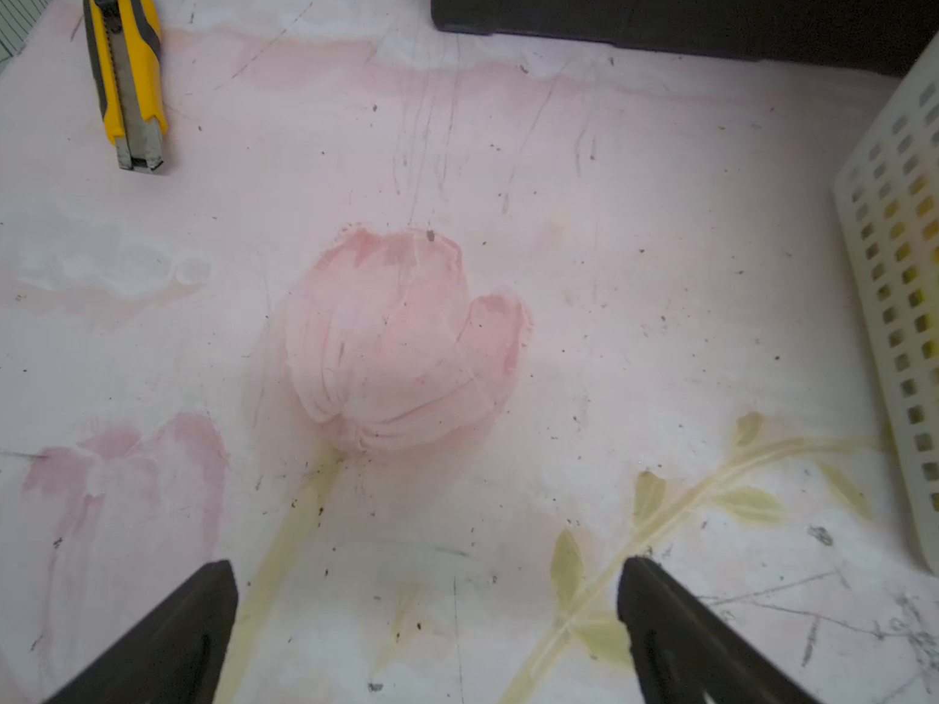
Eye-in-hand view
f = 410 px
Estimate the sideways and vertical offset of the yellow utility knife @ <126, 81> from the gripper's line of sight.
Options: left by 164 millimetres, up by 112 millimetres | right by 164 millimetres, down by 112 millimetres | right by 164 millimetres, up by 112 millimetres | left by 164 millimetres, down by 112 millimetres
left by 164 millimetres, up by 112 millimetres
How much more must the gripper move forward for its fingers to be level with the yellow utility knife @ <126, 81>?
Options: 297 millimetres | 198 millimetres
198 millimetres
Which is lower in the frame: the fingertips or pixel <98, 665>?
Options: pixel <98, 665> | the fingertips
pixel <98, 665>
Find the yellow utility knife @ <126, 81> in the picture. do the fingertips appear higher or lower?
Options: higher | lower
lower
